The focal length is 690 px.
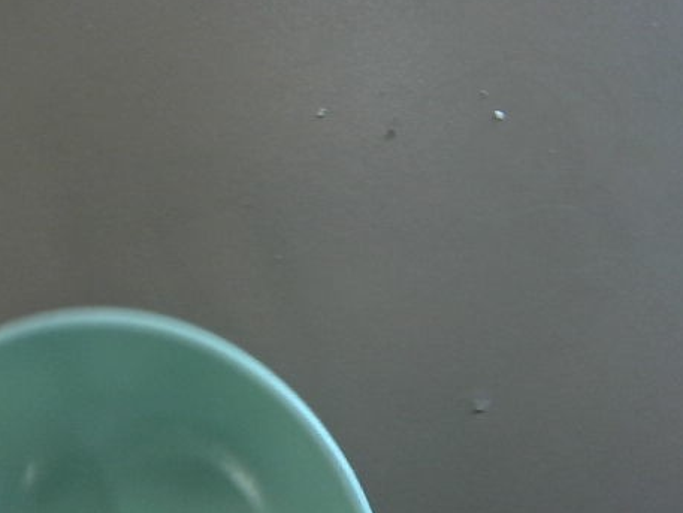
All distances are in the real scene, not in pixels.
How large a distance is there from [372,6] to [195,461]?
168mm

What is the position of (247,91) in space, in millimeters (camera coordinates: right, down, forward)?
(-34, -60, 248)

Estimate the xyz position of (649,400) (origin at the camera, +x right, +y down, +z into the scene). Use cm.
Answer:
(8.8, 4.1, 20.2)

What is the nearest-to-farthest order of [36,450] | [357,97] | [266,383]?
1. [36,450]
2. [266,383]
3. [357,97]

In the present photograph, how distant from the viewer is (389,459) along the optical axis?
0.676ft

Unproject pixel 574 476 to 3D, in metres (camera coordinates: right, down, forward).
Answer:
(0.066, 0.062, 0.199)

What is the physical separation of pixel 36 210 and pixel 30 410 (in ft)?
0.277

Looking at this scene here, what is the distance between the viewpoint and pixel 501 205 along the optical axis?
224 mm

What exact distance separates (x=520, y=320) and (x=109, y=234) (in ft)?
0.459

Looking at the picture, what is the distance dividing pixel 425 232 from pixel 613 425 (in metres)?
0.079

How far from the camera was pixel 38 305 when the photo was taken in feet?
0.764

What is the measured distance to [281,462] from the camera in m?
0.206

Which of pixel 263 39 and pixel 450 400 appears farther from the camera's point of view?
pixel 263 39

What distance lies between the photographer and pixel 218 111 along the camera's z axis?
246 mm

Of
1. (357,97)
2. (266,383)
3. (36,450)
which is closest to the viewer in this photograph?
(36,450)

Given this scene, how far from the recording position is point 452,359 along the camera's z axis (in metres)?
0.212

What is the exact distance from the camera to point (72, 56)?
0.261m

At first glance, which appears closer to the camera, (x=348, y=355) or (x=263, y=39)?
(x=348, y=355)

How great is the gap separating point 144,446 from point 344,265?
82 millimetres

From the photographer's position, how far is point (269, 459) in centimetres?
20.6

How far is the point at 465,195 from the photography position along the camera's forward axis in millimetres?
227

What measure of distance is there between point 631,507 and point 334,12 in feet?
0.619

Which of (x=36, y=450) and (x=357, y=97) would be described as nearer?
(x=36, y=450)
